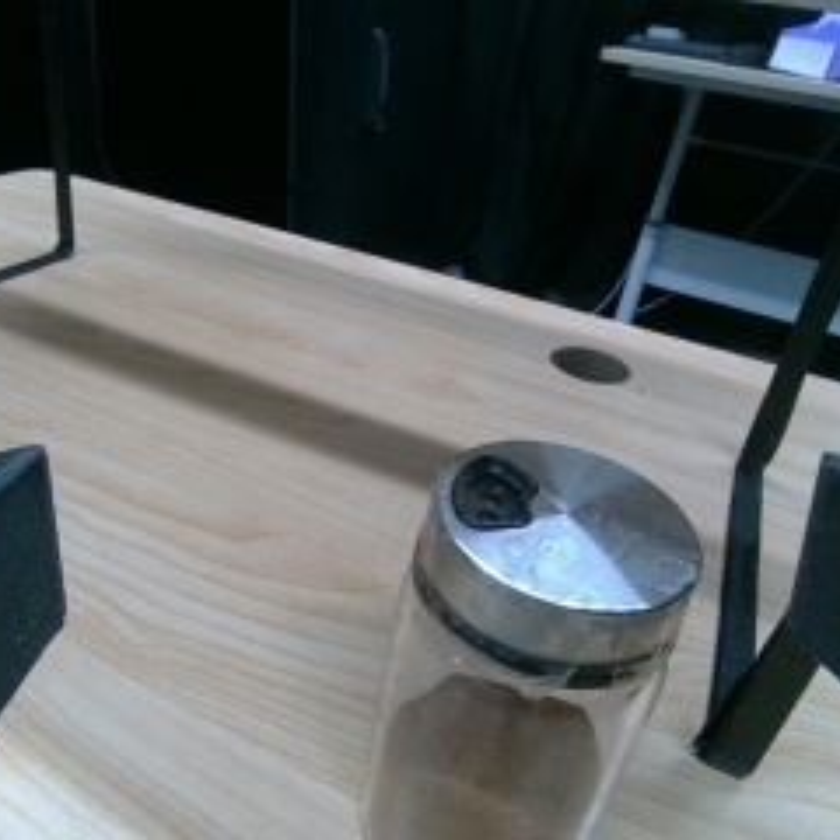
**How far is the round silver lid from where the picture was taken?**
0.143 metres.

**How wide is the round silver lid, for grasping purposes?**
0.050 metres.

